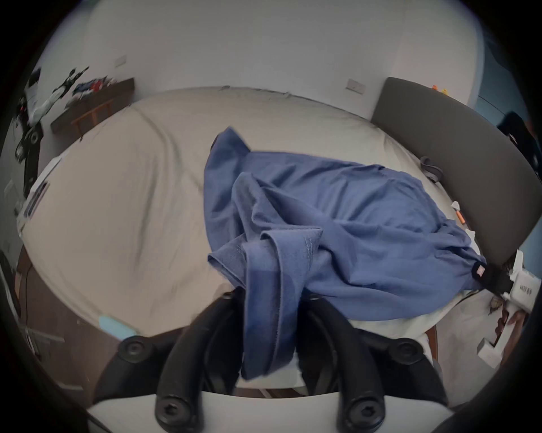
The surface at x=172, y=265 lies at roughly 5.8 inches from the camera.
The surface at x=196, y=123 appears at a camera distance of 15.5 inches.
The estimated depth of the surface at x=261, y=135 from the camera is 14.8 inches.
